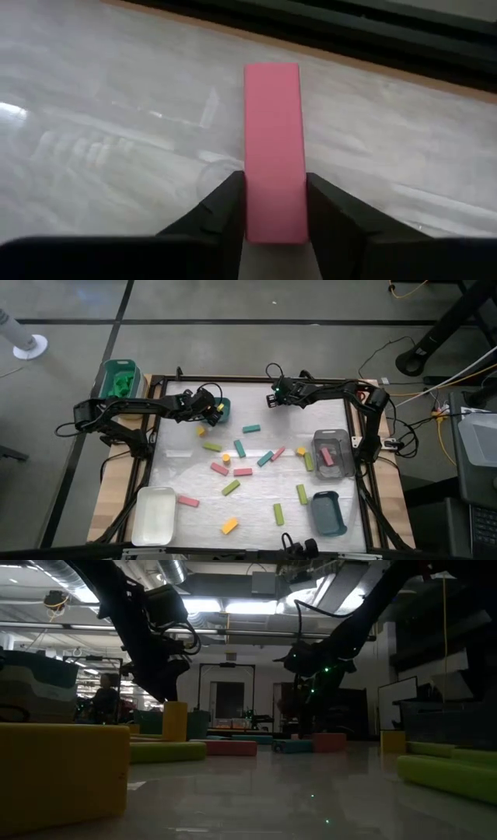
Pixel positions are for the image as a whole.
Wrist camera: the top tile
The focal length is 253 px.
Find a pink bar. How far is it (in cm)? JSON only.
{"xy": [271, 140], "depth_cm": 10.1}
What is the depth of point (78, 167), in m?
0.116
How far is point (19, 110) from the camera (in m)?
0.124
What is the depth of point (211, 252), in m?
0.052
